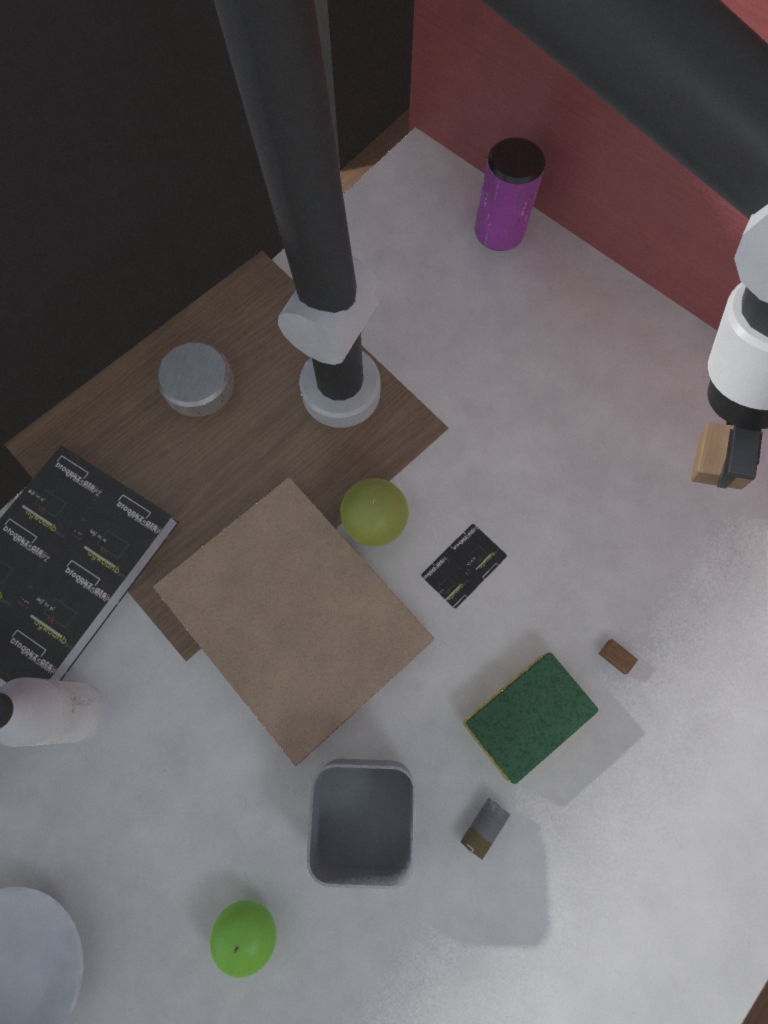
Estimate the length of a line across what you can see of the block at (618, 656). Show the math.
Real size ~ 3.5 cm
Endpoints: (604, 645), (631, 667)
Size in pixels = sqrt((631 - 604)**2 + (667 - 645)**2) = 35 px
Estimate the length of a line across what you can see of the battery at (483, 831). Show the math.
Real size ~ 5.1 cm
Endpoints: (470, 852), (499, 806)
Size in pixels = sqrt((499 - 470)**2 + (852 - 806)**2) = 54 px
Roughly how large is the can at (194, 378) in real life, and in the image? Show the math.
Real size ~ 8.9 cm
Endpoints: (178, 345), (212, 413)
Size in pixels = sqrt((212 - 178)**2 + (413 - 345)**2) = 76 px
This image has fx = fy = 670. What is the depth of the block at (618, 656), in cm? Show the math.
Distance = focal length * real size / size in pixels = 670 * 3.5 / 35 = 67.0 cm
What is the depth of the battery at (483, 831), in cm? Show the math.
Distance = focal length * real size / size in pixels = 670 * 5.1 / 54 = 63.3 cm
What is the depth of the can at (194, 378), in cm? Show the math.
Distance = focal length * real size / size in pixels = 670 * 8.9 / 76 = 78.5 cm
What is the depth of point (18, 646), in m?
0.689
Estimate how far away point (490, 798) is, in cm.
67.5
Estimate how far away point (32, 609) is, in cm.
70.0
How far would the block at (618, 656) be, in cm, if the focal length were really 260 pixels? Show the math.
Distance = focal length * real size / size in pixels = 260 * 3.5 / 35 = 26.0 cm
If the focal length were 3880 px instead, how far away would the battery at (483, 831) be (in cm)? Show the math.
Distance = focal length * real size / size in pixels = 3880 * 5.1 / 54 = 366.4 cm
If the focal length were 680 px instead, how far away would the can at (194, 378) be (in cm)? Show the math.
Distance = focal length * real size / size in pixels = 680 * 8.9 / 76 = 79.6 cm
